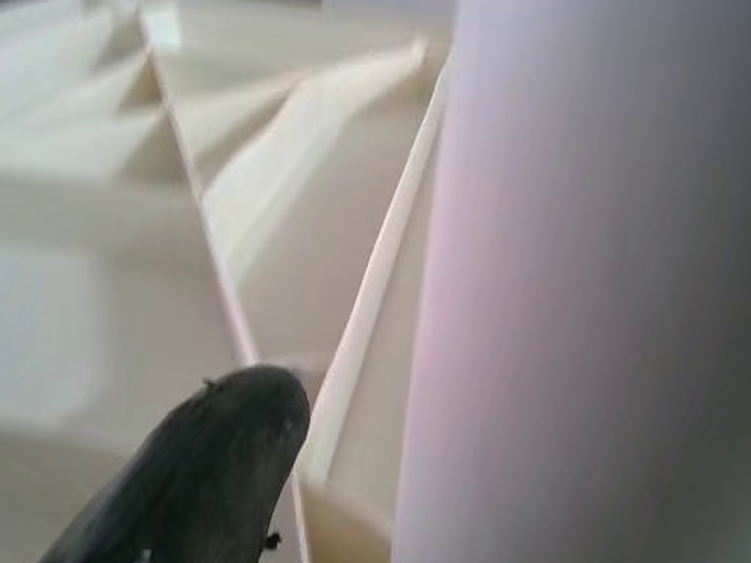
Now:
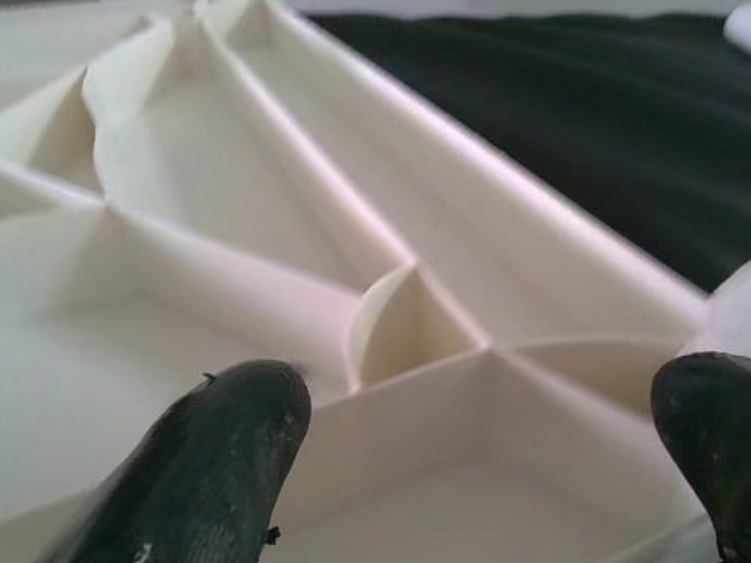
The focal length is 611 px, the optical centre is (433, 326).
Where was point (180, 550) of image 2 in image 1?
on the gripper
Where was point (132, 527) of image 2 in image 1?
on the gripper
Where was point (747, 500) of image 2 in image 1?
on the gripper
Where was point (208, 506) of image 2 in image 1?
on the gripper
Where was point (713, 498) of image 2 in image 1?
on the gripper
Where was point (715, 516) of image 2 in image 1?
on the gripper
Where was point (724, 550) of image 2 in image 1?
on the gripper
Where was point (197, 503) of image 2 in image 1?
on the gripper
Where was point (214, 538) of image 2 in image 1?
on the gripper
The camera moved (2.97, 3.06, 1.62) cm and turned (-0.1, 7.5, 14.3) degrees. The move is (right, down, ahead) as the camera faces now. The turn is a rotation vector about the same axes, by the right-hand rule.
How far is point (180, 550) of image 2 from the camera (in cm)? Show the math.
Match in image 1: it moves with the camera, so can't triangulate
Estimated depth ≈ 6.1 cm
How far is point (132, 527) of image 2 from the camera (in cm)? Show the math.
Match in image 1: it moves with the camera, so can't triangulate
Estimated depth ≈ 6.0 cm
